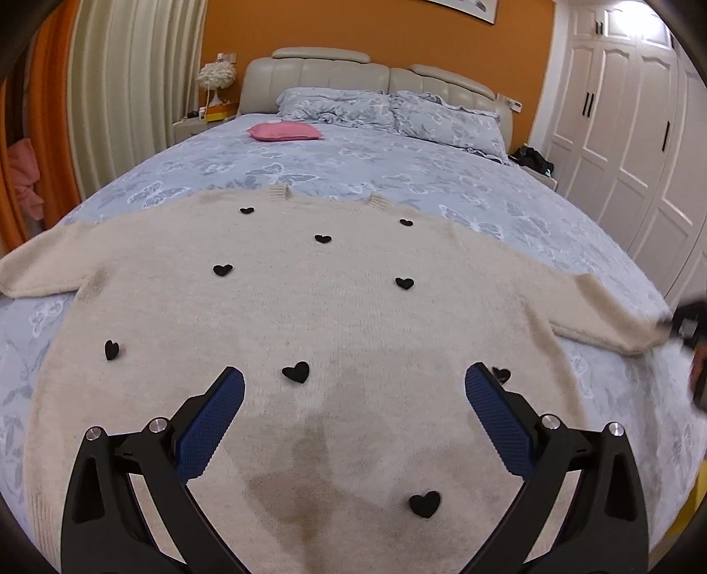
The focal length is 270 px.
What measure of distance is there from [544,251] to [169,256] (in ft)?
2.015

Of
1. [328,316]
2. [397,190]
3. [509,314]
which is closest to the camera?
[328,316]

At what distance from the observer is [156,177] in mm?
458

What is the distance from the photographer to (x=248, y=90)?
127.7cm

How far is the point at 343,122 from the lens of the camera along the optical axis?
3.762 ft

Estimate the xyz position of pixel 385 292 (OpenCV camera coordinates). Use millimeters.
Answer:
(32, 5, 259)

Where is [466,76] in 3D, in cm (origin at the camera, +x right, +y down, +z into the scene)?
(83.2, -154.2, 140.9)

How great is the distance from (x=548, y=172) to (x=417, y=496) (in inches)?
95.88

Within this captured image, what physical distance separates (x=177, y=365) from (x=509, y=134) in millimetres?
2113

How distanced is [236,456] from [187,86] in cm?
232.3

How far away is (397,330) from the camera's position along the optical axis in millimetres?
223

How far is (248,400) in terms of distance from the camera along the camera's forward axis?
158 millimetres

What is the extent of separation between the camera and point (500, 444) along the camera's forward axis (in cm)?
7.1

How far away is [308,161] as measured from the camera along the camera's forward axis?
0.605 meters

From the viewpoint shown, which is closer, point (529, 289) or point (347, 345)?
point (347, 345)

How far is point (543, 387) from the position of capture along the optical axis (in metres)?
0.185

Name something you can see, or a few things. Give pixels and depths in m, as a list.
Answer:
- lamp [215, 79]: 1.277 m
- bed [397, 163]: 0.700 m
- sweater [335, 309]: 0.233 m
- headboard [371, 74]: 1.308 m

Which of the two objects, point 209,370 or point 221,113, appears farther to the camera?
point 221,113
